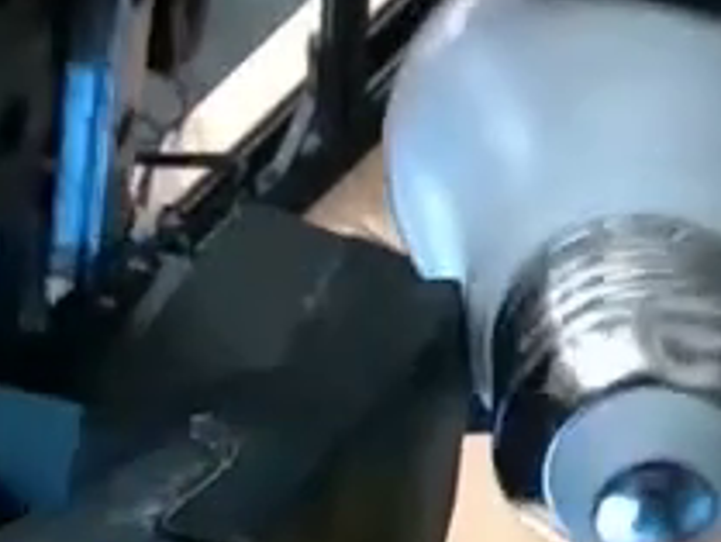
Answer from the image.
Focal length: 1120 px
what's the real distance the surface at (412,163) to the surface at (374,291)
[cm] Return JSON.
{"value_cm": 3.6}

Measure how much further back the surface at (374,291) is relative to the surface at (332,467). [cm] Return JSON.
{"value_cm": 10.3}

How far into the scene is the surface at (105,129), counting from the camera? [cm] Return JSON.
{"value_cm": 15.6}

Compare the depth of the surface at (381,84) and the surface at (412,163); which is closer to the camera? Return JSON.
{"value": "surface at (412,163)"}

